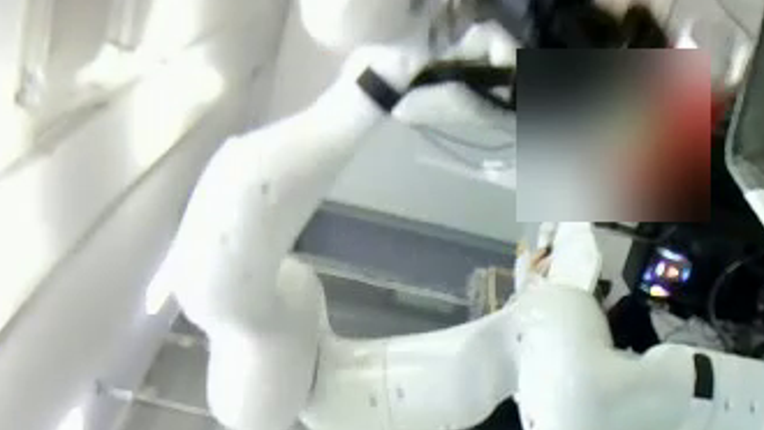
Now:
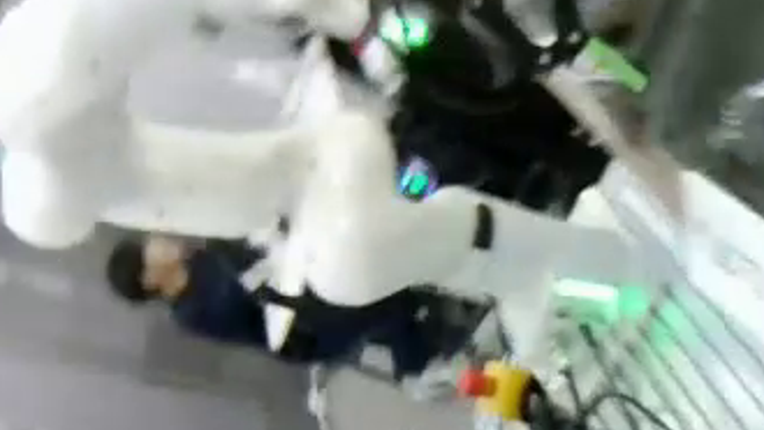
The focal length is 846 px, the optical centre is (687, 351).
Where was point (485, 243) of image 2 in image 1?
[706, 393]
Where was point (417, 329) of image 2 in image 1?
hidden
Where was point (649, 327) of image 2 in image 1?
out of view
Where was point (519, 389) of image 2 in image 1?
out of view
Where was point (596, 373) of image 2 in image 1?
out of view
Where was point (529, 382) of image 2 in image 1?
out of view
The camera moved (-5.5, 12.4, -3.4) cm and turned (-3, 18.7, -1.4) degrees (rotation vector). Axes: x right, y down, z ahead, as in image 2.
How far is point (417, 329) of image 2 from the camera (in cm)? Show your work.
In image 1: hidden, so can't triangulate
Depth ≈ 288.5 cm
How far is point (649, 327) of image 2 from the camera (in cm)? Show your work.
In image 1: out of view, so can't triangulate
Depth ≈ 99.5 cm
